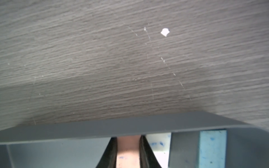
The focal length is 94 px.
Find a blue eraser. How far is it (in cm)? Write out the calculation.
Pixel: (212, 150)
Opposite edges: (199, 148), (225, 149)
Size in pixels = √((225 - 199)² + (149 - 148)²) = 26 px
Physical size ≈ 2.3 cm
Distance from the camera = focal length · physical size / size in pixels = 94 · 2.3 / 26 = 8.3 cm
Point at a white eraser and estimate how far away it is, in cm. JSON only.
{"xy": [157, 145], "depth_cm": 9.4}
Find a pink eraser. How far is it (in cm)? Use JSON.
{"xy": [128, 153], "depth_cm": 7.7}
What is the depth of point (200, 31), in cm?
9.0
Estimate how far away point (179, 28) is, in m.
0.091
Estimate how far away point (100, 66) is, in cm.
10.2
